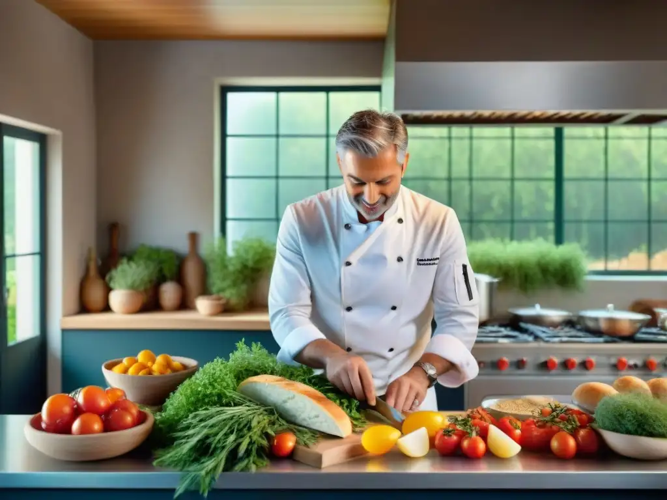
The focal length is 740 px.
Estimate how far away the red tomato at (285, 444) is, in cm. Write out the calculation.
Edge pixels: (283, 431), (283, 458)
Real span: about 6.2 cm
Span in the image = 458 - 431 = 27 px
Depth = focal length * real span / span in the image = 740 * 6.2 / 27 = 169.9 cm
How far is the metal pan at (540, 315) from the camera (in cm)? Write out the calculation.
Edge pixels: (509, 308), (569, 319)
Real span: about 35.0 cm
Span in the image = sqrt((569 - 509)^2 + (319 - 308)^2) = 61 px
Depth = focal length * real span / span in the image = 740 * 35.0 / 61 = 424.6 cm
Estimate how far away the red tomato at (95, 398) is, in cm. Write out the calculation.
Edge pixels: (76, 402), (110, 402)
Real span: about 8.3 cm
Span in the image = 110 - 76 = 34 px
Depth = focal length * real span / span in the image = 740 * 8.3 / 34 = 180.6 cm
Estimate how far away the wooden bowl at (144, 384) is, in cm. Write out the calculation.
Edge pixels: (101, 371), (198, 367)
Real span: about 28.1 cm
Span in the image = sqrt((198 - 101)^2 + (371 - 367)^2) = 97 px
Depth = focal length * real span / span in the image = 740 * 28.1 / 97 = 214.4 cm
